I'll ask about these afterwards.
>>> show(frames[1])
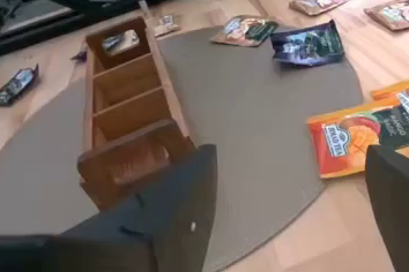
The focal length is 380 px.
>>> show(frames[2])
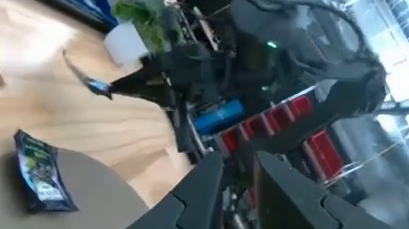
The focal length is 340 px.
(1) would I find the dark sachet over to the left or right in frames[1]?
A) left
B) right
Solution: B
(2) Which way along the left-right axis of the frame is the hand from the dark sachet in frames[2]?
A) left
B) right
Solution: B
